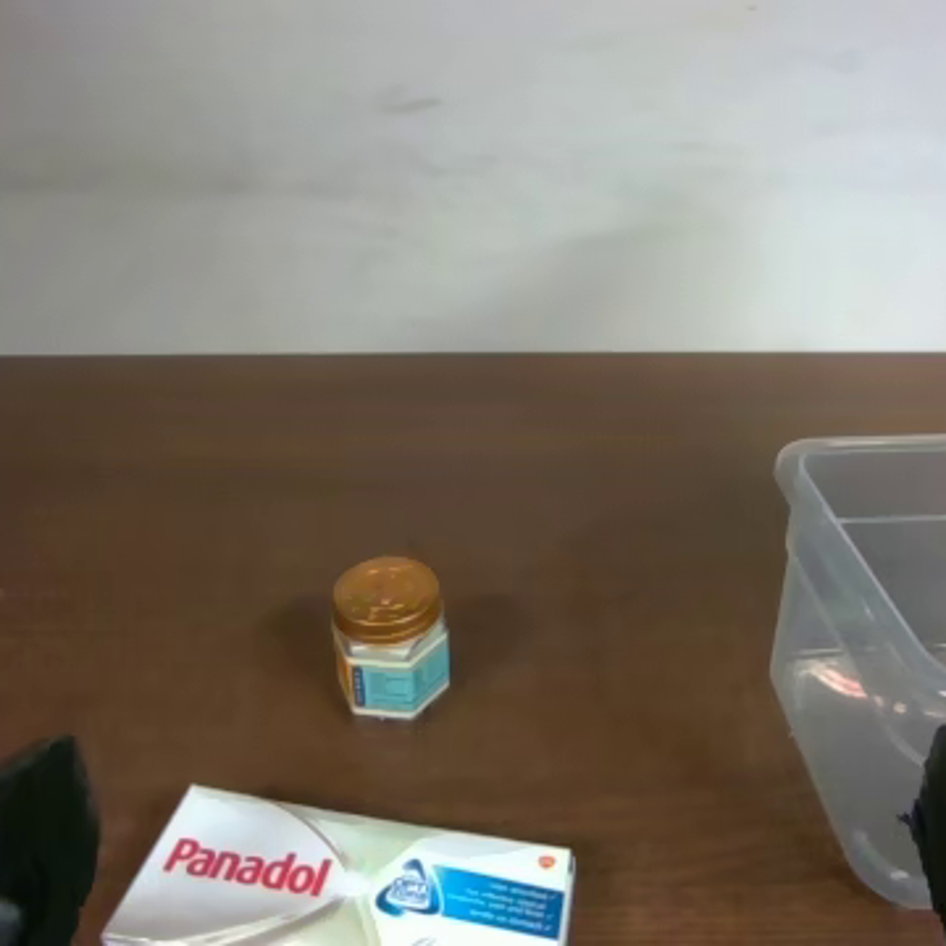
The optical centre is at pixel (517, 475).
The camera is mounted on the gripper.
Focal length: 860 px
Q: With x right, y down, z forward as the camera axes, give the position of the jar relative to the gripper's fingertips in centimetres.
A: (-4.5, 0.9, 21.4)
